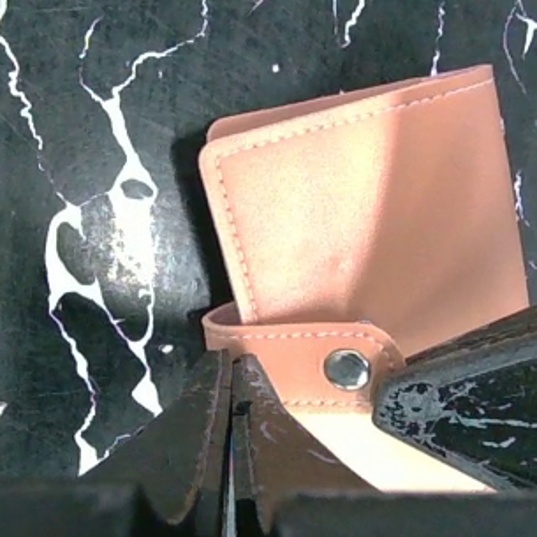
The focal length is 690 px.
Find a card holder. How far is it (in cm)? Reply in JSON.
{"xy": [363, 205], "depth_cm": 14.9}
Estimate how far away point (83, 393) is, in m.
0.157
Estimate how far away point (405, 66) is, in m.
0.173
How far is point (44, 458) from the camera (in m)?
0.156
